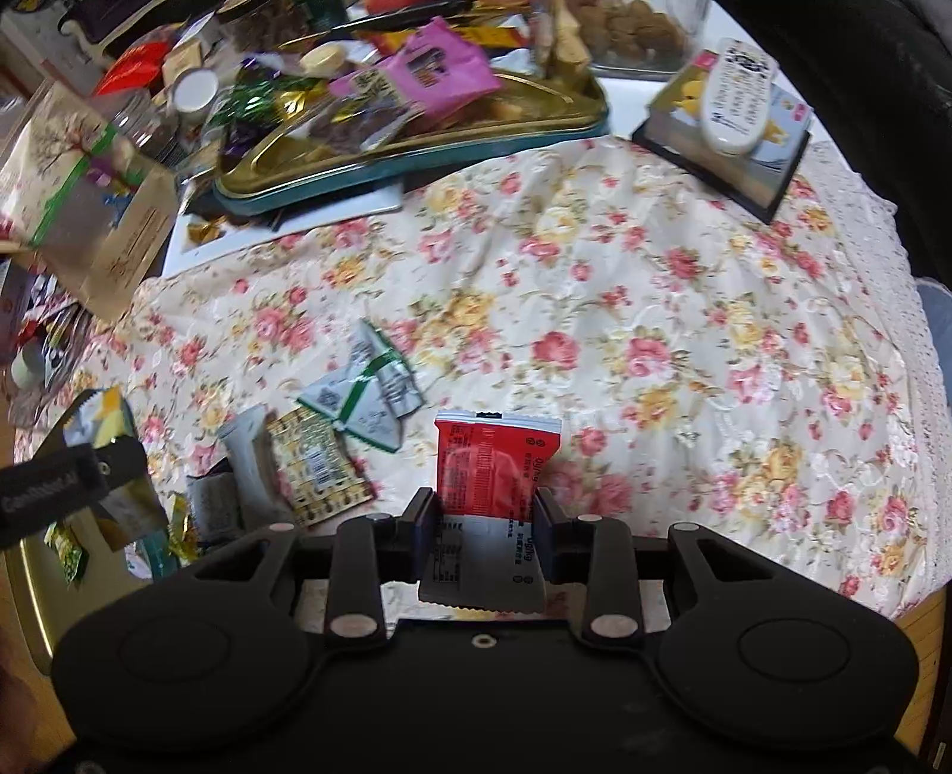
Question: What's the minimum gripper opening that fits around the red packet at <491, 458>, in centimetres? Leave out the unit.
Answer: 3.3

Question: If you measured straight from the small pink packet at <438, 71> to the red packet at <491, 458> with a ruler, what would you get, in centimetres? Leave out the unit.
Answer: 26.0

